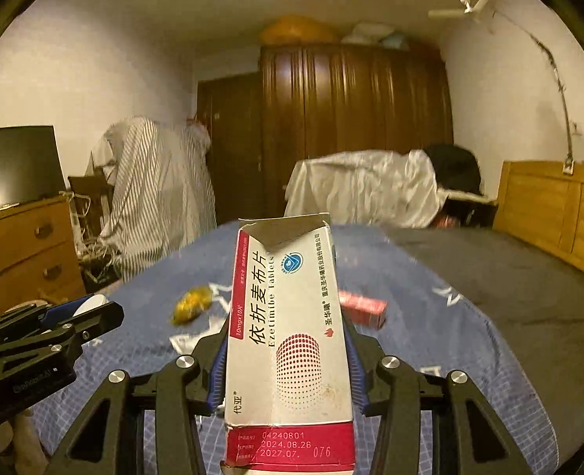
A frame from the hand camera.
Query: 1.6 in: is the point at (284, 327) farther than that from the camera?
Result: yes
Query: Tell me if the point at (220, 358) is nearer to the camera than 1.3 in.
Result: no
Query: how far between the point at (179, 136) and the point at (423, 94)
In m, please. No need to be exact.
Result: 2.31 m
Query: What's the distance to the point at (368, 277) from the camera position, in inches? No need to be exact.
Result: 24 in
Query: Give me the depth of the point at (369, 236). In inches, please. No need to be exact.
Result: 42 in
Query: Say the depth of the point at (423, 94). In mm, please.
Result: 1784 mm
